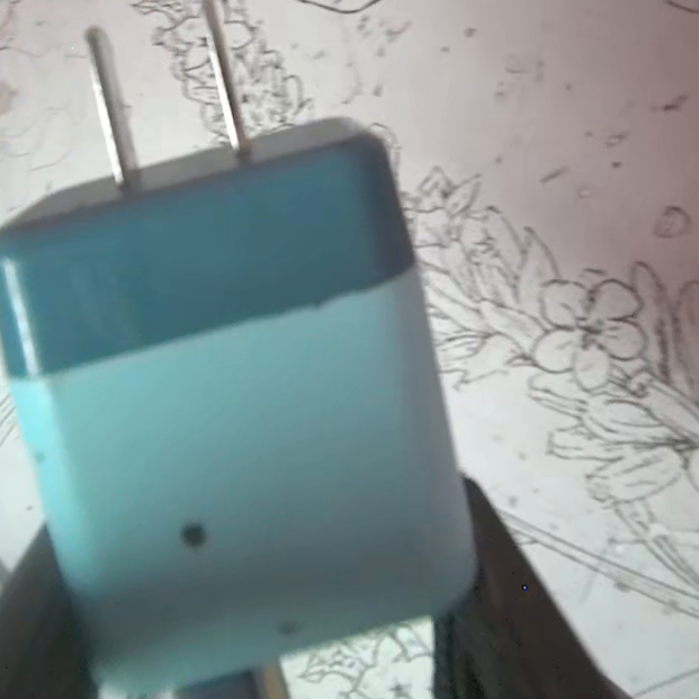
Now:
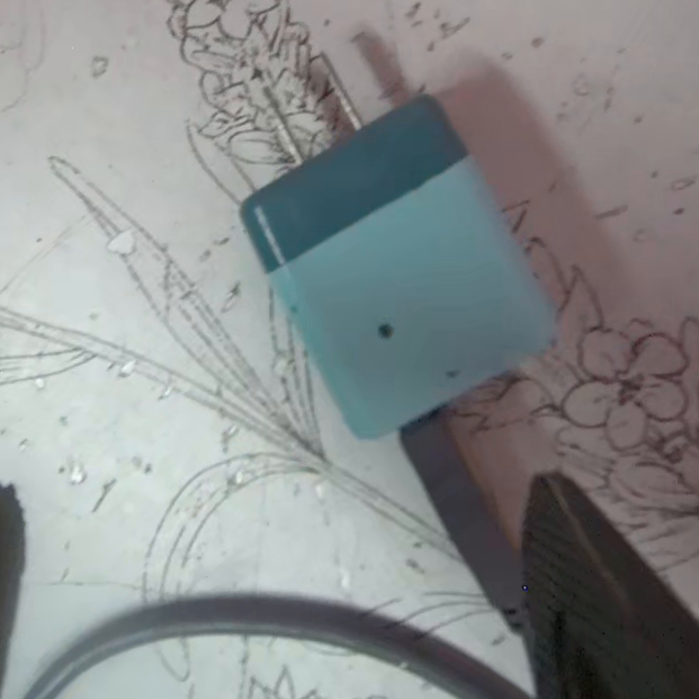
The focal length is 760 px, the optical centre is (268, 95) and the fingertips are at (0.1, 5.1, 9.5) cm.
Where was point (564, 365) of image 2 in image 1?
[529, 318]
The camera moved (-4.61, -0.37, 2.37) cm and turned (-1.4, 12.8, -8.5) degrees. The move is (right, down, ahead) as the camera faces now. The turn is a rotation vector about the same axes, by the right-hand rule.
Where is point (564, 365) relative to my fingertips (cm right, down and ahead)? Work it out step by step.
Same point in image 1: (529, 318)
Lens distortion: small
Corrected for the turn = (529, 318) rotated by (1.4, -12.8, 8.5) degrees = (317, 311)
Parallax in x = 317 - 564 = -247 px
Pixels from centre = 317 - 268 = 49 px
Depth = (focal length × move right - pixels from centre × move ahead) / parallax = (760 × (-4.61) - 49 × 2.37) / (-247) = (-3503.6 - 116.13) / (-247) = -3619.73 / (-247) = 14.7 cm
Right of the camera ≈ 5.7 cm
Down from the camera ≈ 4.9 cm
Offset = (right, down, depth) - fingertips = (5.7, 4.9, 14.7) - (0.1, 5.1, 9.5) = (5.6, -0.2, 5.2) cm
If I closed now, would that point be between the fingertips? no
